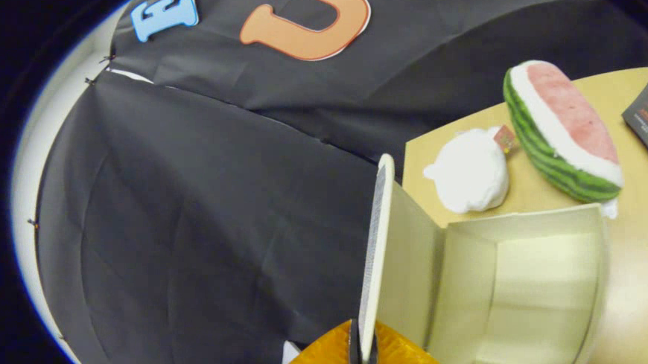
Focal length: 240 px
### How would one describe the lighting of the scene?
Bright, slightly overexposed on the right

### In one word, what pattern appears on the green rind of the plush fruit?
Stripes

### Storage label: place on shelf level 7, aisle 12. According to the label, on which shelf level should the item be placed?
Shelf level 7

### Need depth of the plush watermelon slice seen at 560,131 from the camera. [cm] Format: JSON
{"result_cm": 19.5}

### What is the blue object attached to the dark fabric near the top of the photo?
A letter-shaped decoration

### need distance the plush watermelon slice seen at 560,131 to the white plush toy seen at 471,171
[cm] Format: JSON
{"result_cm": 18.4}

